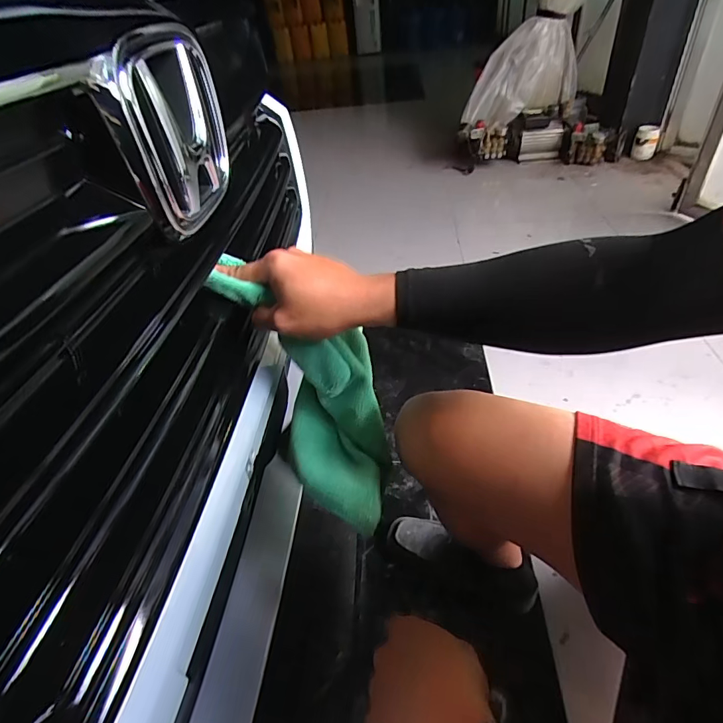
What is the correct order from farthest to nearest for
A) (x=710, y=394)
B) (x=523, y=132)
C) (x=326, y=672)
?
(x=523, y=132), (x=710, y=394), (x=326, y=672)

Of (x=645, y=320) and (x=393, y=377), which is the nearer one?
(x=645, y=320)

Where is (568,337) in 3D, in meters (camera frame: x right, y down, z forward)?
(0.178, -0.020, 0.378)

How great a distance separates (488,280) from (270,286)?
0.19 m

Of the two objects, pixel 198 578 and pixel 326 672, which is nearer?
pixel 198 578

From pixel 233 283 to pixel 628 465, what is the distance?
0.38m

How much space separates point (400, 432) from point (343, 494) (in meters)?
0.09

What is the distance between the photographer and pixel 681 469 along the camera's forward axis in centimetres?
37.5

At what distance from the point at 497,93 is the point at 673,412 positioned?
2.04 m

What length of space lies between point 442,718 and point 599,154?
2847mm

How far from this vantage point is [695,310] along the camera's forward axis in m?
0.34

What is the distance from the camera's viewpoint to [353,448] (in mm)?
492

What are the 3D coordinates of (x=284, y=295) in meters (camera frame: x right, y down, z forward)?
(-0.066, -0.056, 0.372)

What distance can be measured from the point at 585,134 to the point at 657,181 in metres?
0.45

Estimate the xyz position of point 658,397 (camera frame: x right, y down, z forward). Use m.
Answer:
(0.728, 0.089, 1.074)

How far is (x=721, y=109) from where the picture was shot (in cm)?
154.3

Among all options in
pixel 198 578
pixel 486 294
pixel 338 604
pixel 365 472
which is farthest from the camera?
pixel 338 604

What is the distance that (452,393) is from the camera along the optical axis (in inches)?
18.27

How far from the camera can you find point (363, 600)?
31.75 inches

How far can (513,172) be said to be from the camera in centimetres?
255.3

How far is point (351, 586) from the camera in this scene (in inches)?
32.27

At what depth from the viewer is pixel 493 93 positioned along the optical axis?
2.35m

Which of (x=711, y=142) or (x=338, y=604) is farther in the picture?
(x=711, y=142)
